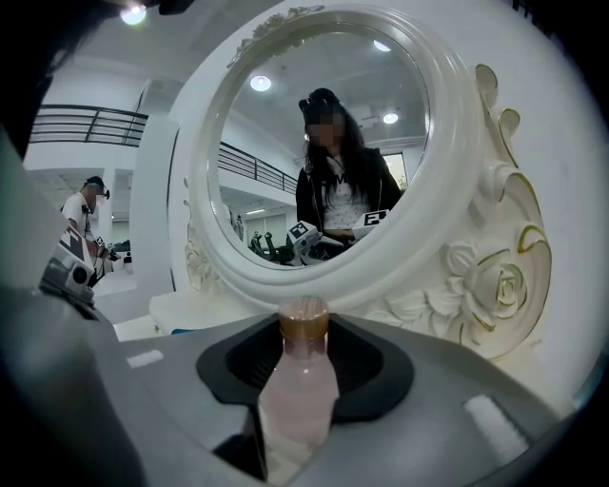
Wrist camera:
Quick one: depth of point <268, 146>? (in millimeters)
3550 mm
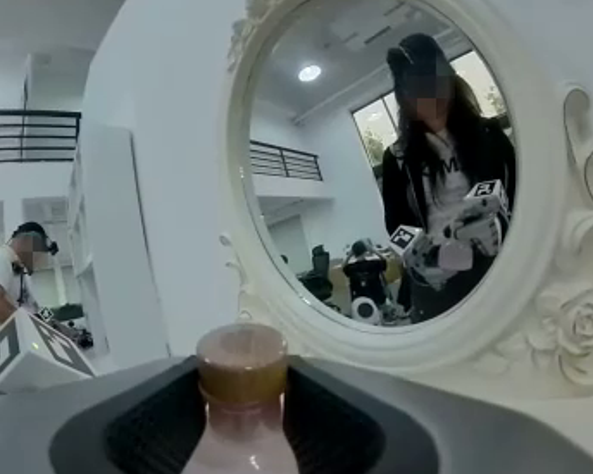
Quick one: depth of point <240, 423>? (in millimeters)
96 mm
